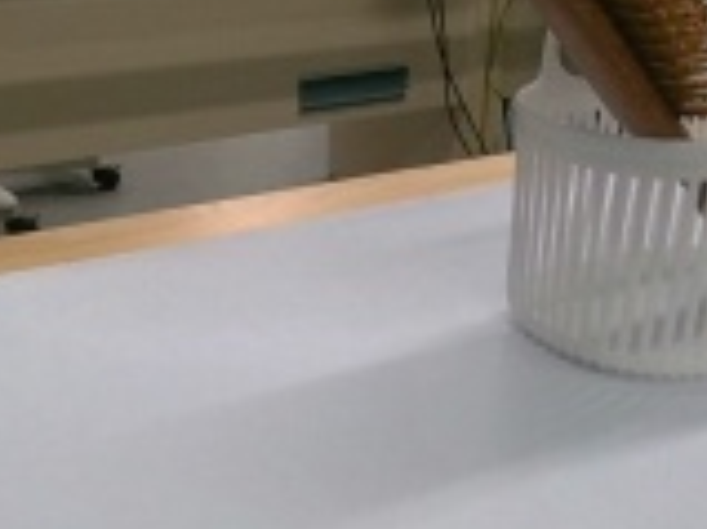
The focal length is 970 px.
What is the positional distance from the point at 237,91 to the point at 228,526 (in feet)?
4.527

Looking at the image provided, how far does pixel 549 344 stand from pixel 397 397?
7.0 centimetres

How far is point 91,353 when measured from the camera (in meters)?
0.374

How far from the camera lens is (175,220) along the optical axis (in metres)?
0.556

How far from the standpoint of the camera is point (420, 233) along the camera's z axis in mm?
493

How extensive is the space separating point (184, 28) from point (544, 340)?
124.2 centimetres

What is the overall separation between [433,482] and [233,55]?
4.419 feet

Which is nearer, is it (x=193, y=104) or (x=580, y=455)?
(x=580, y=455)

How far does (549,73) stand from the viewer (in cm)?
38.4

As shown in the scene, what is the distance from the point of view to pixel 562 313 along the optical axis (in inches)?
14.67

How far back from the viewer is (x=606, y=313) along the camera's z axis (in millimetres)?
360

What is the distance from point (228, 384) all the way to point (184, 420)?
0.027 metres

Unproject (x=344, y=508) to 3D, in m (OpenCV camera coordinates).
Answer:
(-0.003, 0.075, 0.294)

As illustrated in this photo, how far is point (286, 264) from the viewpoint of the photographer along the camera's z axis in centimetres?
45.7

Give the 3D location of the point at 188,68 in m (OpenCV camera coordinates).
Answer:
(-0.267, -0.313, 1.545)

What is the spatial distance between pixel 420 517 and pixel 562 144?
0.454 feet

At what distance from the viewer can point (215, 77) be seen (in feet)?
5.169

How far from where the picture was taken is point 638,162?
0.326 metres

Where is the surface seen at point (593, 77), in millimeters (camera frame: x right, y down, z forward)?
(74, -58, 313)
